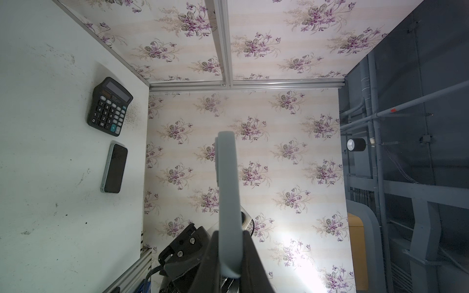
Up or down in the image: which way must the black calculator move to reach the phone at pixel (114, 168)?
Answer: down
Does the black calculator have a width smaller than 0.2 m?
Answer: yes
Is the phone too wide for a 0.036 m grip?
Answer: yes
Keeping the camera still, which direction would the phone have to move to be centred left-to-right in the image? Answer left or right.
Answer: right
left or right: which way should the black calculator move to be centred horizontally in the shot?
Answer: right
